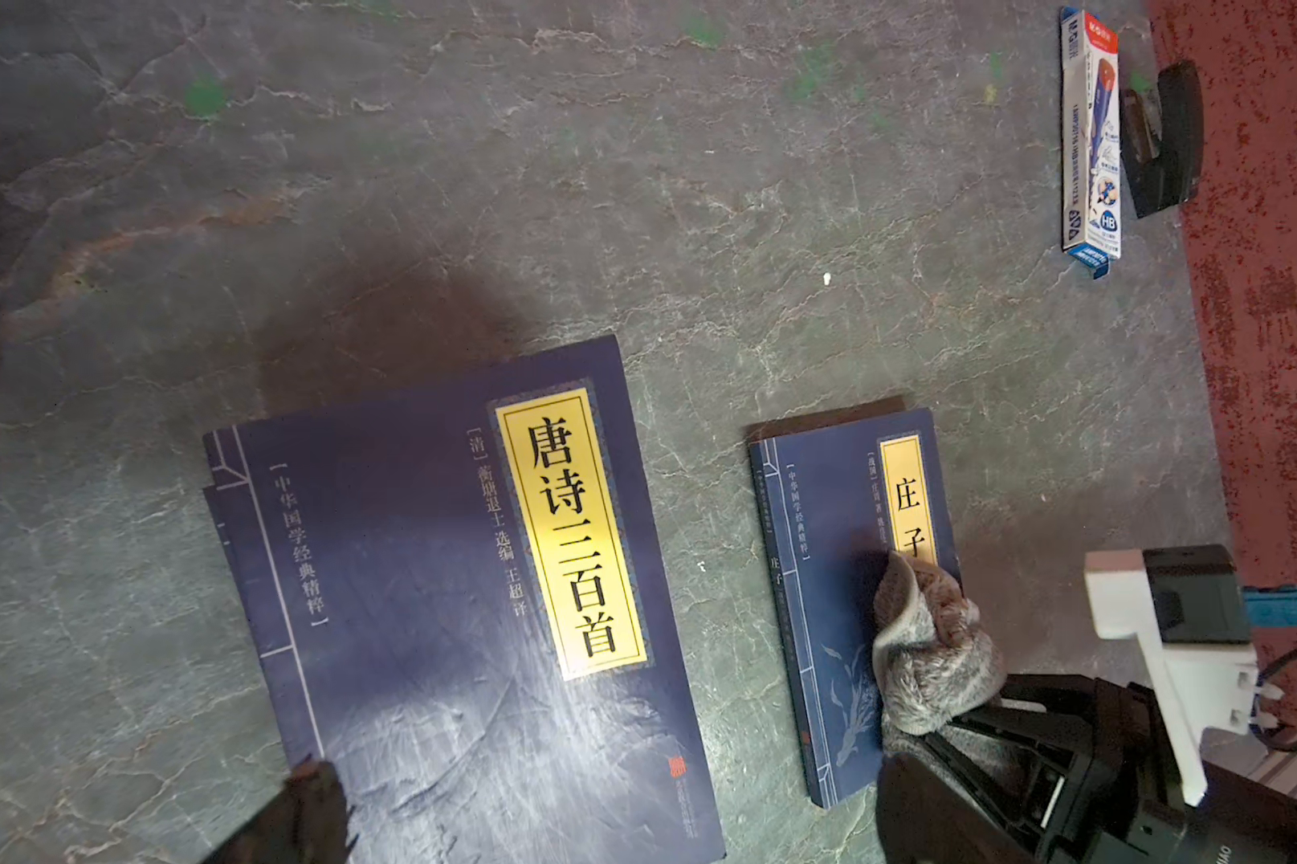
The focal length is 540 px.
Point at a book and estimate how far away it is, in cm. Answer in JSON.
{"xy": [438, 527], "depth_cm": 17.6}
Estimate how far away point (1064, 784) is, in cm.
23.9
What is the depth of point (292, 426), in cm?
16.7
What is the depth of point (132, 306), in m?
0.194
